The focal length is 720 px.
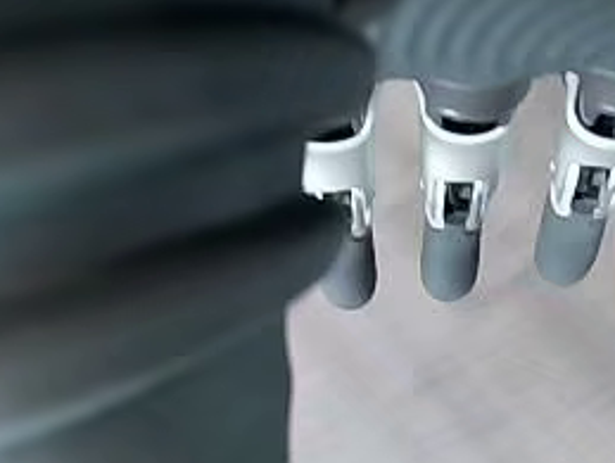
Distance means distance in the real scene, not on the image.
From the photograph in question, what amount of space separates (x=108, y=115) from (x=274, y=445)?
0.04 m

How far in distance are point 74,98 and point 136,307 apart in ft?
0.05

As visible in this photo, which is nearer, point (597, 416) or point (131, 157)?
point (131, 157)

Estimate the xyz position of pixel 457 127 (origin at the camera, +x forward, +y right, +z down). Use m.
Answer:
(0.148, 0.030, -0.021)

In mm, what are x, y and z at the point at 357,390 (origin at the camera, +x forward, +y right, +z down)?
(608, 43, 137)

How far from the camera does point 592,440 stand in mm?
507

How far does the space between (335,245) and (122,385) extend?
0.082ft

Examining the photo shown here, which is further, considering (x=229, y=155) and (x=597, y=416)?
(x=597, y=416)

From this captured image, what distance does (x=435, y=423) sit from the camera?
0.57 meters

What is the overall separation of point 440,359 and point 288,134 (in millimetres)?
533

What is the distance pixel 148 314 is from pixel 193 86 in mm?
18

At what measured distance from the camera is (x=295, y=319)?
646mm

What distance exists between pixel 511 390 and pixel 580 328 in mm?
72

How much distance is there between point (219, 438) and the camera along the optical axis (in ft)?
0.22

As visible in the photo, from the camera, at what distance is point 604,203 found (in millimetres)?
154

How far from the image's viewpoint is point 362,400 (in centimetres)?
60.4

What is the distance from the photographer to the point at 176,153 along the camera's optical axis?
5.8cm

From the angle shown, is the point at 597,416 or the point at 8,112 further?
the point at 597,416

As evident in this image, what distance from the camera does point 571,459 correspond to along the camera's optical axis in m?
0.51

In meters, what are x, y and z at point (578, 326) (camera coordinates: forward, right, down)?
(0.526, 0.206, 0.071)

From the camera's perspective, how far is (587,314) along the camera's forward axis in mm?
524
